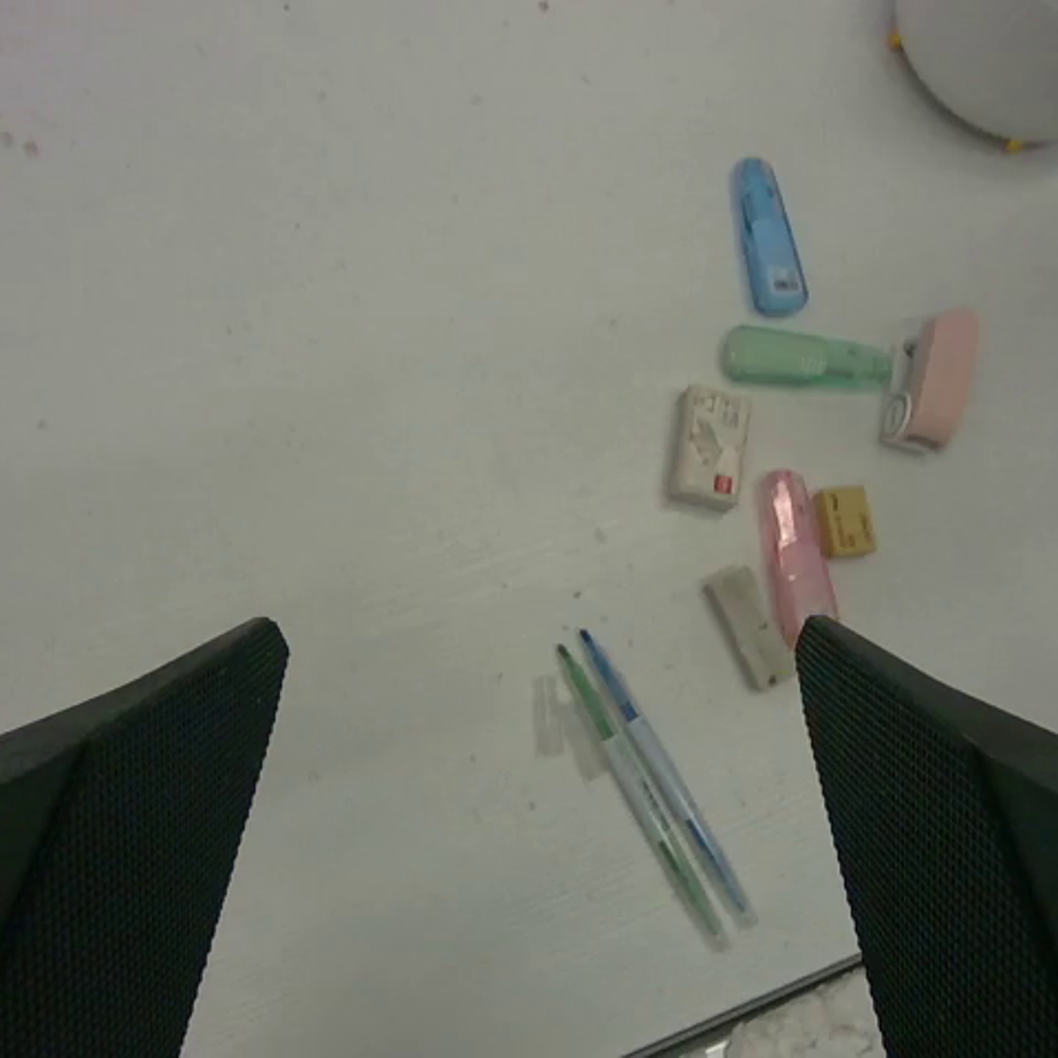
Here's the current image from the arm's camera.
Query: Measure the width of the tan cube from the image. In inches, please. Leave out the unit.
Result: 1.0
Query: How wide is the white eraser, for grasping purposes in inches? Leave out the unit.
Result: 1.3
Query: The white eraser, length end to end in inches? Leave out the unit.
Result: 2.2
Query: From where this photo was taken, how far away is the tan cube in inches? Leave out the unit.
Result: 15.8
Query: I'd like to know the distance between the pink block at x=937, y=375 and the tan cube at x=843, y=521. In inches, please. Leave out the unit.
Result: 3.2
